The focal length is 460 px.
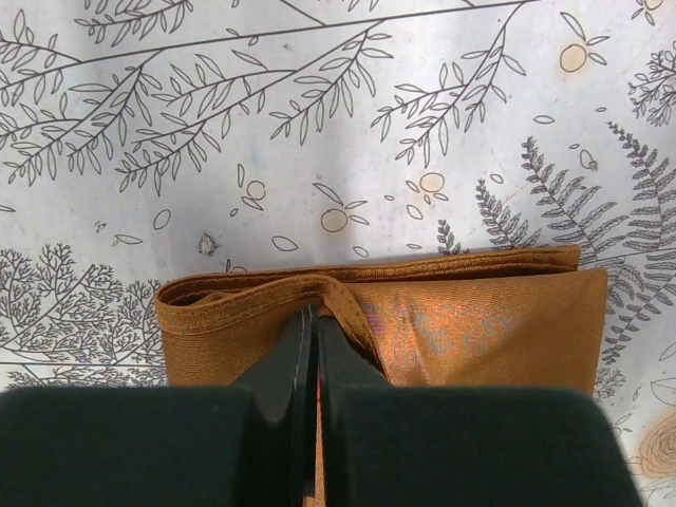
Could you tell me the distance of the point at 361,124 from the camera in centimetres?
13.7

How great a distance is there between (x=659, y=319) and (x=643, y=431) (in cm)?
6.0

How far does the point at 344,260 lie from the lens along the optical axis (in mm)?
153

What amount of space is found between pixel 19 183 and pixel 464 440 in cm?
14.2

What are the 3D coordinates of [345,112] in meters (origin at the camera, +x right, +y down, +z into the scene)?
(0.002, -0.042, 0.135)

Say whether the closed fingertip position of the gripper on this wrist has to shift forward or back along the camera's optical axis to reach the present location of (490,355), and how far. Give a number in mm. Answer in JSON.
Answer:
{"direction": "forward", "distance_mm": 19}

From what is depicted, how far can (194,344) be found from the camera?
14.0cm

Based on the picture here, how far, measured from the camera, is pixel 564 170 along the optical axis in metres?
0.154

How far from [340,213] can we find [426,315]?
47 millimetres

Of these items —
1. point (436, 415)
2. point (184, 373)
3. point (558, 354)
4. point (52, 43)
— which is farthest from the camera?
point (558, 354)

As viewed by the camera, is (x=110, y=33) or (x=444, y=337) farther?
(x=444, y=337)

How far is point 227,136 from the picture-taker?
0.433 ft

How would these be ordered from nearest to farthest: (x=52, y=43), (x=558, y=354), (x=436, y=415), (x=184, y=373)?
(x=436, y=415)
(x=52, y=43)
(x=184, y=373)
(x=558, y=354)

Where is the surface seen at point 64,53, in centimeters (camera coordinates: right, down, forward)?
(-7.2, -5.3, 11.7)

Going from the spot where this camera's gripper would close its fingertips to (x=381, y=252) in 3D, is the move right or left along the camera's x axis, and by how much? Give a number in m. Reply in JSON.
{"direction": "right", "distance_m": 0.022}

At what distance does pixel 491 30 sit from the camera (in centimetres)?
13.4

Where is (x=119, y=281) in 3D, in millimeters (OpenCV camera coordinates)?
(-70, 9, 142)

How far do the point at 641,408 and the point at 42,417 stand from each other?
0.781 ft

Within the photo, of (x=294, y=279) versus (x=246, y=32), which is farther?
(x=294, y=279)

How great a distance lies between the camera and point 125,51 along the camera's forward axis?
11.9 cm

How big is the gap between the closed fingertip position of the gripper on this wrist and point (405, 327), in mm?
33

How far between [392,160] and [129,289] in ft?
0.307

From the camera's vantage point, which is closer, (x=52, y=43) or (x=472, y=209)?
(x=52, y=43)

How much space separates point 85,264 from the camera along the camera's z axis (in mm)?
138

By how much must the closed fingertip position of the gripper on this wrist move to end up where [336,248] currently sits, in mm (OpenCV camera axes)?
(7, -22, 2)

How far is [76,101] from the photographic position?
0.122 meters

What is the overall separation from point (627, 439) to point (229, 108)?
222 millimetres
